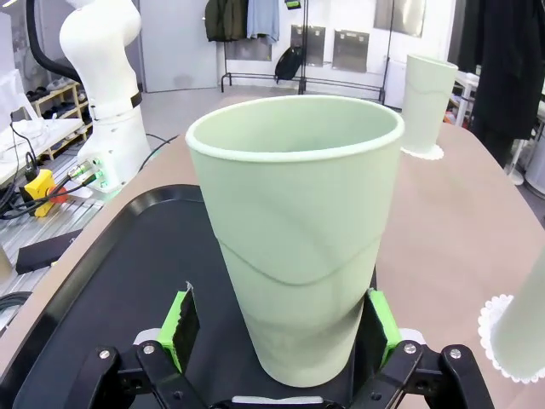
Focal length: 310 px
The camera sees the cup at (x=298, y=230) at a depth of 84 millimetres.
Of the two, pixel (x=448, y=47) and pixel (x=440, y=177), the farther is pixel (x=448, y=47).
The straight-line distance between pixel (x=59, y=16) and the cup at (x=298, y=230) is 3873 millimetres.
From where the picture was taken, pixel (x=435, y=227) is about 324 millimetres away.
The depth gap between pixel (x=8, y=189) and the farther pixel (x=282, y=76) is 3018 millimetres.
